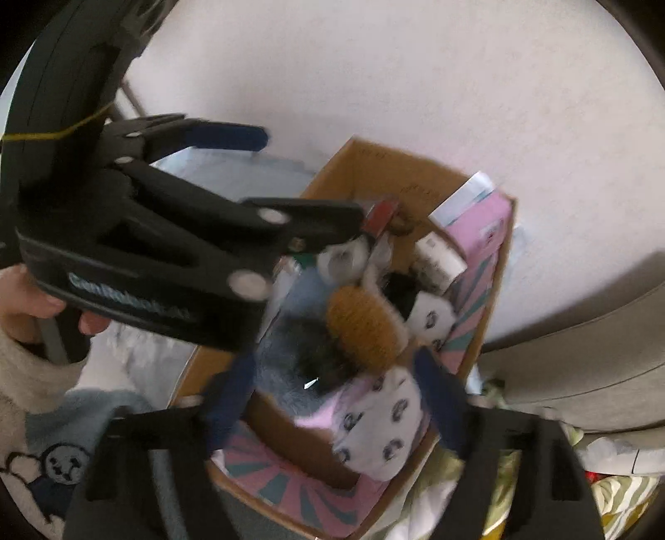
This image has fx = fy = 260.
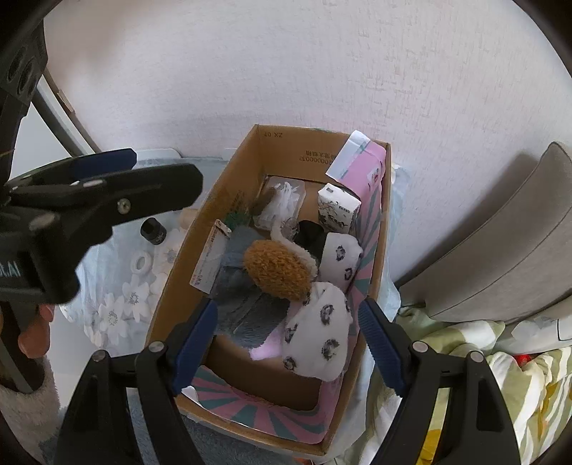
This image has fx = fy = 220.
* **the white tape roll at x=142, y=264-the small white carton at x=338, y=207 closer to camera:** The small white carton
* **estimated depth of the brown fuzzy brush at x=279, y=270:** 6.8 in
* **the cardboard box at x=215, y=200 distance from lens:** 9.1 in
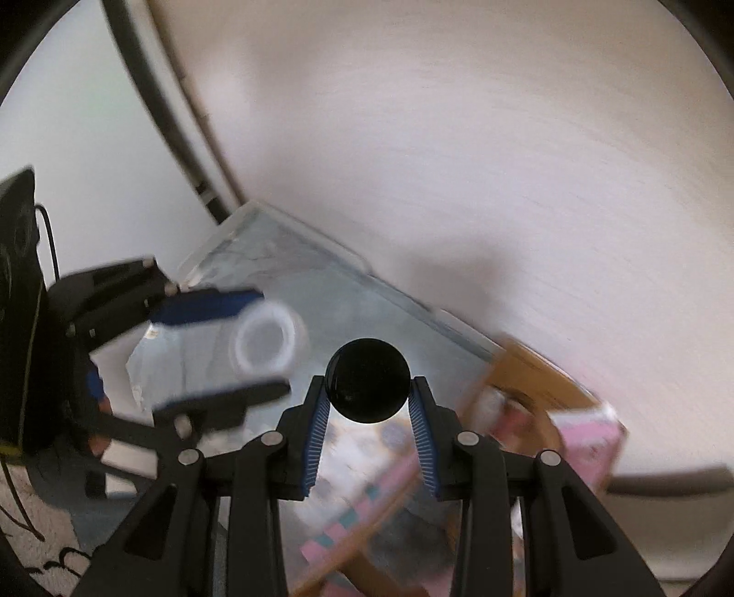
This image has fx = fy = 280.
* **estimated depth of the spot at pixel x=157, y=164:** 12.8 in
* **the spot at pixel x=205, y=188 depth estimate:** 17.4 in
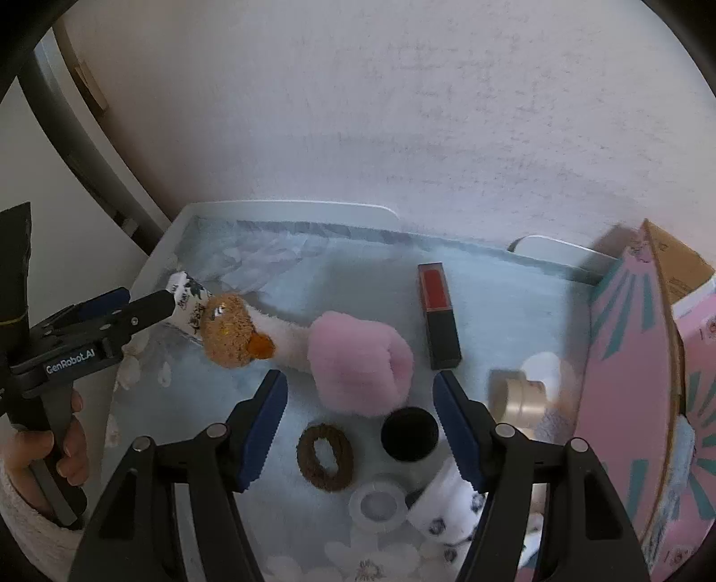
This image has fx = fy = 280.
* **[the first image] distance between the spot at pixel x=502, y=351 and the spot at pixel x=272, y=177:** 24.5 in
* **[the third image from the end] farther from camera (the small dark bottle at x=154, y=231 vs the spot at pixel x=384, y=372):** The small dark bottle at x=154, y=231
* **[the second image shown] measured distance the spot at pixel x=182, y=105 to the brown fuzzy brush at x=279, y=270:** 12.8 in
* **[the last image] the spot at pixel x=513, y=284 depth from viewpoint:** 9.0 in
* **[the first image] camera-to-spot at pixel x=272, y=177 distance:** 15.3 in
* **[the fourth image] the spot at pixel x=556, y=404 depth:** 6.8 in
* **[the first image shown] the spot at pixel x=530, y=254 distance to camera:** 11.1 in
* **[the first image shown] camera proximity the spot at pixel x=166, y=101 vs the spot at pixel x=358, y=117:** The spot at pixel x=358, y=117
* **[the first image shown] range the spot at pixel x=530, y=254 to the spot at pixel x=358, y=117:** 11.6 in
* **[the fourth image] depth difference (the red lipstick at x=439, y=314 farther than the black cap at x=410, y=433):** 1.9 in
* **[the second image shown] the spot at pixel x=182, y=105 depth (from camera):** 11.3 in
